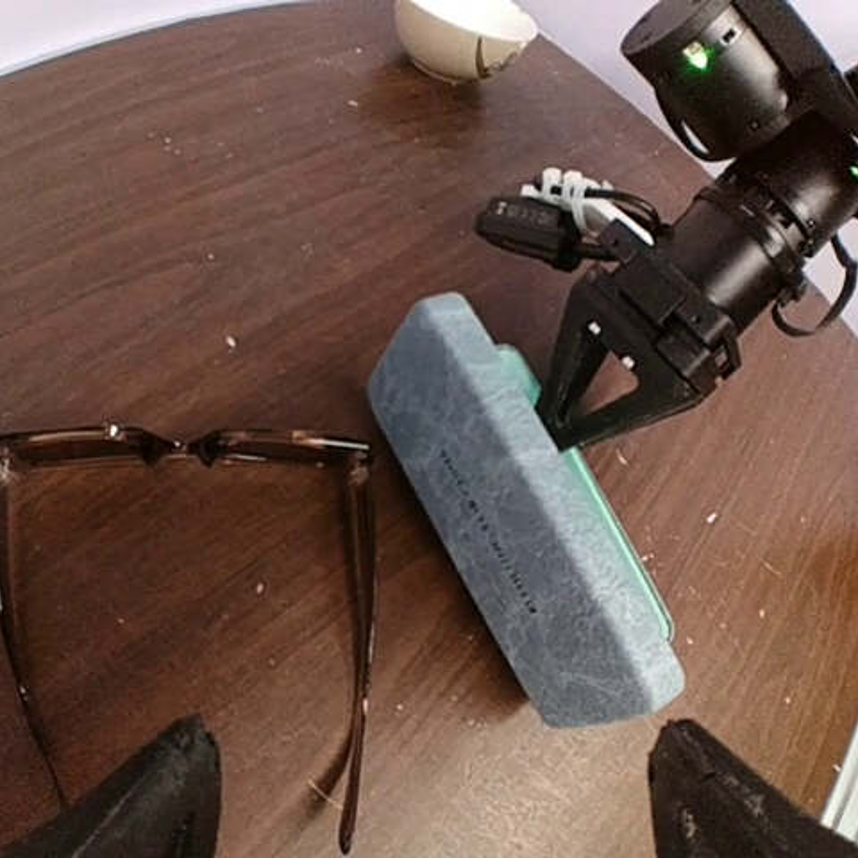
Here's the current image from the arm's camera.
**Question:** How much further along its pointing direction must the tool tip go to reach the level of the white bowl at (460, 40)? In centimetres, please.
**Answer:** The gripper's remaining advance to be level with the white bowl at (460, 40) is 40 cm.

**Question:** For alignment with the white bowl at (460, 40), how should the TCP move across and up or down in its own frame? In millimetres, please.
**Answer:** The sideways and vertical offset from the gripper's axis to the white bowl at (460, 40) is 17 mm to the right and 204 mm up.

